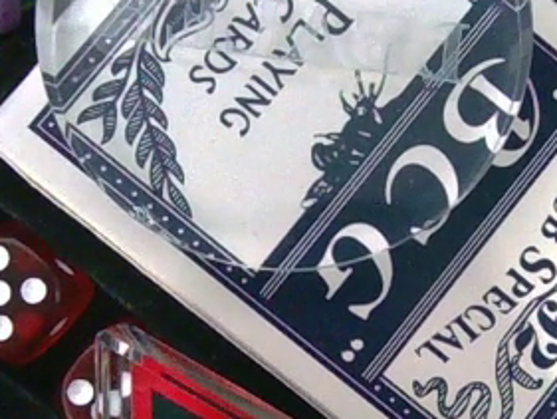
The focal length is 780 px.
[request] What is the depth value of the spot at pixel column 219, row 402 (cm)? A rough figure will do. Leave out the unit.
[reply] 9
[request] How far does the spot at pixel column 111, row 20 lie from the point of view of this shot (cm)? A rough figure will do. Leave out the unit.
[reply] 10
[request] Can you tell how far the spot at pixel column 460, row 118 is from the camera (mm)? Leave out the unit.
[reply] 101
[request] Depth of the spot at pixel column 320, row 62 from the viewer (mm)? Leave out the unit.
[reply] 102
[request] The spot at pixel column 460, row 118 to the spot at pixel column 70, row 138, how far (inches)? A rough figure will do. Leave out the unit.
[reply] 2
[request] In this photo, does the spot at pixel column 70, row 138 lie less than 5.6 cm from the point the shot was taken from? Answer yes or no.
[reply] no
